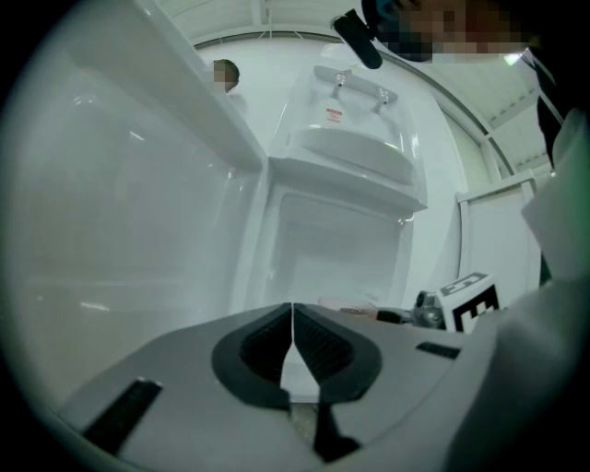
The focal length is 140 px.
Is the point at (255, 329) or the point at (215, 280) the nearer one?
The point at (255, 329)

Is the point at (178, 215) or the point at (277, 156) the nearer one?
The point at (178, 215)

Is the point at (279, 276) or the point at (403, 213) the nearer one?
The point at (403, 213)

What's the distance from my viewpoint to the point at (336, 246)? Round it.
37 cm

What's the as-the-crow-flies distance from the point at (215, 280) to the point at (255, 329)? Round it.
12 cm

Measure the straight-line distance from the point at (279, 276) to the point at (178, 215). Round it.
29 cm

